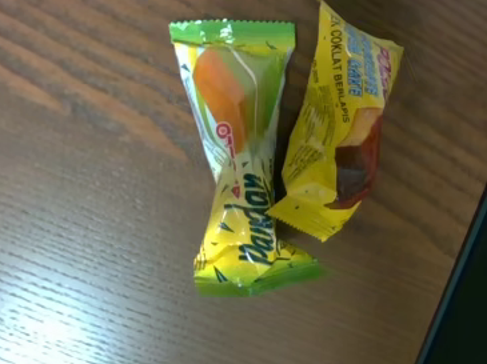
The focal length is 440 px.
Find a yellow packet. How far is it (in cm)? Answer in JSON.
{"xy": [332, 152], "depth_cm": 19.2}
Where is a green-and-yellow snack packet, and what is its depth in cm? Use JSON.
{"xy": [231, 52], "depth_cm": 19.1}
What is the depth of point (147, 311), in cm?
21.9
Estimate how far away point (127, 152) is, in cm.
20.7
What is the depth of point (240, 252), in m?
0.19
